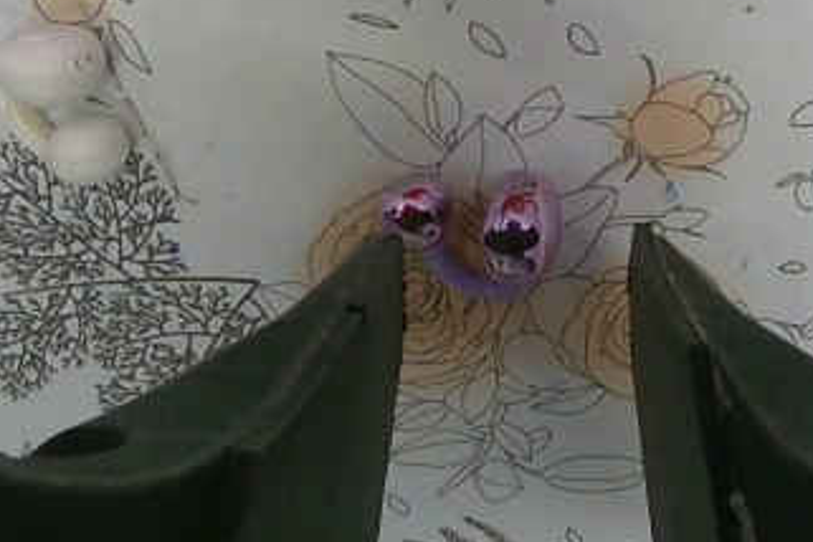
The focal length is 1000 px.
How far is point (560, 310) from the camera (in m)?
0.176
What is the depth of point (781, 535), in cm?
6.1
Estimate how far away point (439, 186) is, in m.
0.167
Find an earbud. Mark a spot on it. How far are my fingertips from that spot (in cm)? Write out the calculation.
Where the fingertips would meet: pixel (515, 261), depth ≈ 14.9 cm
Earbud: pixel (49, 64), depth ≈ 15.7 cm
Ahead = object depth - fingertip depth = 15.7 - 14.9 = 0.8 cm
Right of the fingertips ≈ -7.4 cm
Down from the fingertips ≈ -3.0 cm
Total distance = √(ahead² + right² + down²) = √(0.8² + (-7.4)² + (-3.0)²) = 8.0 cm
